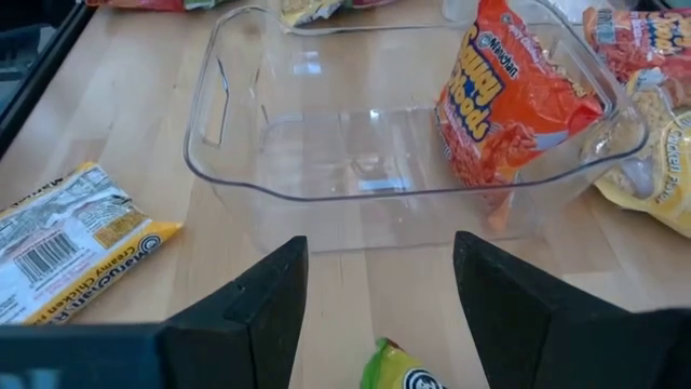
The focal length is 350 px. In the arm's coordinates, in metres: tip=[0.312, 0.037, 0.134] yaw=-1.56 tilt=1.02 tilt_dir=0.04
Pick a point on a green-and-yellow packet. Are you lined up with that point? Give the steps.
Green-and-yellow packet: at (401, 370)
Spot straight below the gripper: (372, 352)
Offset right in the picture ≈ 0.012 m
Offset up in the picture ≈ -0.018 m
Picture right, in the arm's axes = (cos(yaw), sin(yaw)) = (cos(-1.56), sin(-1.56)) = (0.011, -1.000)
Picture up, in the arm's axes = (-sin(yaw), cos(yaw)) = (1.000, 0.011)
Move = offset right × picture right + offset up × picture up = 0.012 × (0.011, -1.000) + (-0.018) × (1.000, 0.011) = (-0.018, -0.012) m
Target = tip + move = (0.312, 0.037) + (-0.018, -0.012) = (0.294, 0.025) m
Length of the move = √((-0.018)² + (-0.012)²) = 0.022 m
Lined up (within 0.02 m)? 0.022 ≥ 0.02, so no
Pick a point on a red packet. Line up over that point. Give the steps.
Red packet: at (507, 96)
Spot straight below the gripper: (372, 352)
Offset right in the picture ≈ 0.097 m
Offset up in the picture ≈ 0.143 m
Picture right, in the arm's axes = (cos(yaw), sin(yaw)) = (cos(-1.56), sin(-1.56)) = (0.011, -1.000)
Picture up, in the arm's axes = (-sin(yaw), cos(yaw)) = (1.000, 0.011)
Move = offset right × picture right + offset up × picture up = 0.097 × (0.011, -1.000) + 0.143 × (1.000, 0.011) = (0.144, -0.095) m
Target = tip + move = (0.312, 0.037) + (0.144, -0.095) = (0.456, -0.058) m
Length of the move = √(0.144² + (-0.095)²) = 0.173 m
Lined up already (within 0.02 m)? 0.173 ≥ 0.02, so no
